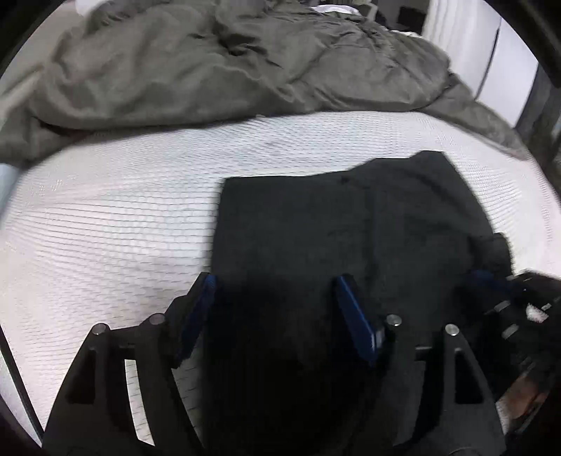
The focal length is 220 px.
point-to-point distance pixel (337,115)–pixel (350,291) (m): 0.33
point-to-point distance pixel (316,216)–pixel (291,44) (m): 0.37
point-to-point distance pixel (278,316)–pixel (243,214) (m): 0.09
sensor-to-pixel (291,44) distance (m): 0.32
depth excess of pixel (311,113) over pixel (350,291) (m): 0.23
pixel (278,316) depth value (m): 0.13
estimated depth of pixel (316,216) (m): 0.18
